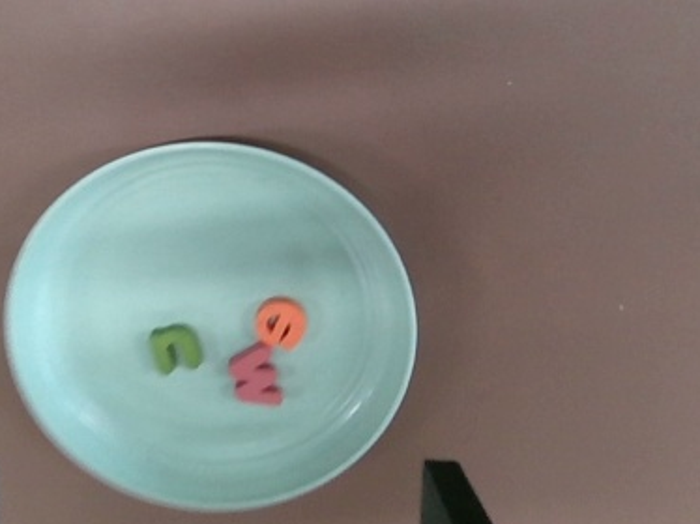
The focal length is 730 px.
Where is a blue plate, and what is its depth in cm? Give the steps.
Position in the image: (189, 234)
Endpoints: (6, 326), (414, 326)
Apparent size = 414 − 6 = 408 px
Real size ≈ 19.6 cm
Distance from the camera = focal length × real size ÷ apparent size = 730 × 19.6 ÷ 408 = 35.1 cm
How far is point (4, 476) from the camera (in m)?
0.410
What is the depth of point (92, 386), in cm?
37.8
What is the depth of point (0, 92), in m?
0.342
